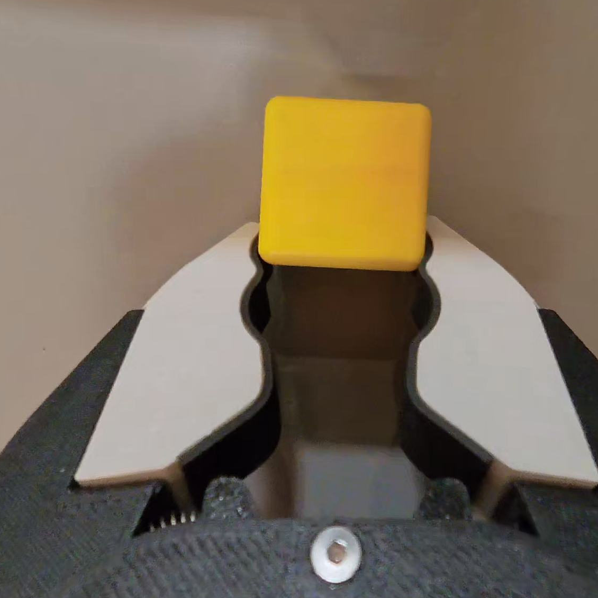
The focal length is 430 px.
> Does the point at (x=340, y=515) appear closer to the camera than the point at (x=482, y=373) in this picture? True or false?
false
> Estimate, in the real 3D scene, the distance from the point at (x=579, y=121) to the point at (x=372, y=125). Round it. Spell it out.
ten centimetres
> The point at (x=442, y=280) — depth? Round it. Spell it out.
ten centimetres
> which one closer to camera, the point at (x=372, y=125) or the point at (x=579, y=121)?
the point at (x=372, y=125)
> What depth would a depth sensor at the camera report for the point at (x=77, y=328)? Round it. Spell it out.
fifteen centimetres
